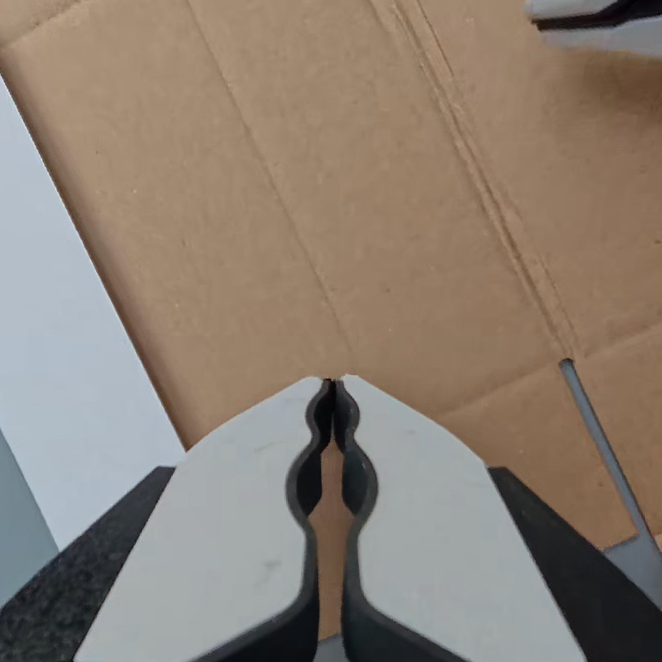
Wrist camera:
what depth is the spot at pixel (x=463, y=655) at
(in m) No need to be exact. 0.06 m
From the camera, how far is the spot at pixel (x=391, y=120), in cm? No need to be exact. 16 cm
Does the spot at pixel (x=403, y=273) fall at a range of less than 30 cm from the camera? yes
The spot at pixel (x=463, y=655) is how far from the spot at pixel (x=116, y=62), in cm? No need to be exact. 18 cm
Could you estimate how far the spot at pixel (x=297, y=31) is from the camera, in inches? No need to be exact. 6 in
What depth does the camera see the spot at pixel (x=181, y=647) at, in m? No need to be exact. 0.06 m
